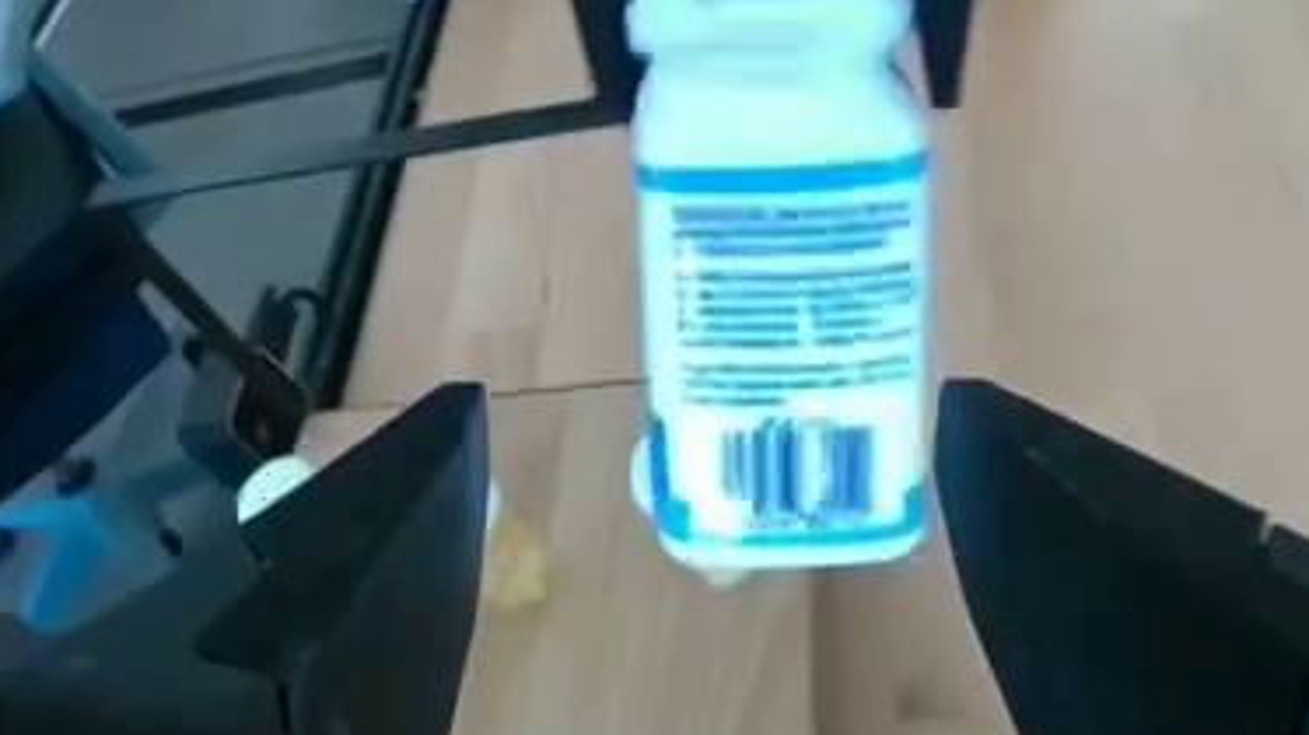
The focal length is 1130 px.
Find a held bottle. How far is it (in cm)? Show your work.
Location: (782, 253)
Edges: (639, 249), (929, 242)
Apparent size = sqrt((929 - 639)^2 + (249 - 242)^2) = 290 px
True size: about 3.5 cm
Depth = focal length * true size / apparent size = 1130 * 3.5 / 290 = 13.6 cm
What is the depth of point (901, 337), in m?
0.136
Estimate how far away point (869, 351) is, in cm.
13.7
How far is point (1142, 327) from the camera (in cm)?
41.0
